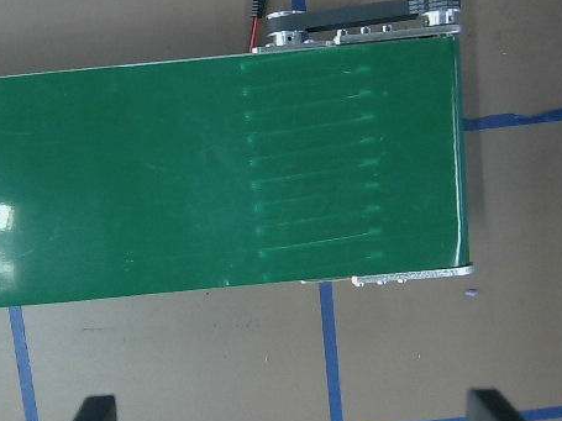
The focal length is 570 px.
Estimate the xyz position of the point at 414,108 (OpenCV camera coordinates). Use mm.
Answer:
(85, -65, 368)

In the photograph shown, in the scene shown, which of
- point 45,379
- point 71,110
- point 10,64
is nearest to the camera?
point 71,110

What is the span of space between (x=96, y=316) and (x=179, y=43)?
222 mm

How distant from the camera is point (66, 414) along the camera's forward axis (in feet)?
1.504

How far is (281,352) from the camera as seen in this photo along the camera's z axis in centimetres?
46.1

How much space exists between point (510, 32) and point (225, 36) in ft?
0.698

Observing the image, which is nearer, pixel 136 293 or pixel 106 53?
pixel 136 293

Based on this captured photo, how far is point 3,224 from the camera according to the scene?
0.362 m

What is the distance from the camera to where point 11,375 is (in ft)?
1.477

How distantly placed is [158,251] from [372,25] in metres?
0.200

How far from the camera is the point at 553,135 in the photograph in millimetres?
447

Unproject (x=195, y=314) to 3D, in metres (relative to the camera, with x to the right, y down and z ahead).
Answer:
(-0.068, 0.082, 0.452)

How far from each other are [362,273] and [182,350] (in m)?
0.169

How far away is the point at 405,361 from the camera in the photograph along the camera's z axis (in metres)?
0.469

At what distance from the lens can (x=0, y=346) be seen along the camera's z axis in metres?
0.446

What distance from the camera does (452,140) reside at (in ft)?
1.222

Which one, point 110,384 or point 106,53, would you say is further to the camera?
point 110,384

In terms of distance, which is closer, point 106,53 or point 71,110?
point 71,110

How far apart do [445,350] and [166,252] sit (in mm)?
244

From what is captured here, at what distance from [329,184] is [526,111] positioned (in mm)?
181

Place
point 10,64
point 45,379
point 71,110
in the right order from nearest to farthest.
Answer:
point 71,110 → point 10,64 → point 45,379

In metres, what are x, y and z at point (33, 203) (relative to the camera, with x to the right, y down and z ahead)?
(-0.160, -0.005, 0.361)

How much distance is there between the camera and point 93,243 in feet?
1.201
